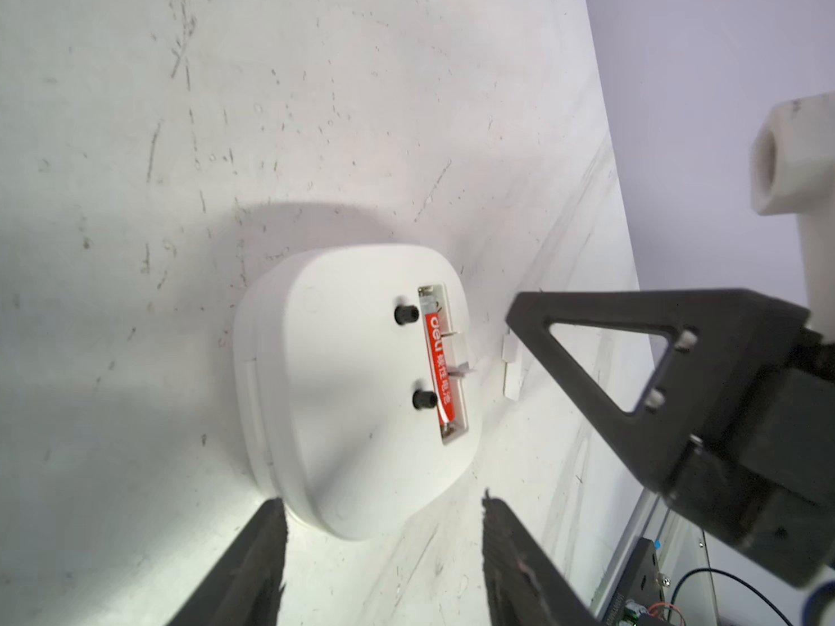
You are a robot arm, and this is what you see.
TCP correction for the white alarm - Left by 1.4 cm and up by 1.6 cm
the white alarm distance from viewpoint - 11.7 cm
fingertips → the red battery - 6.3 cm
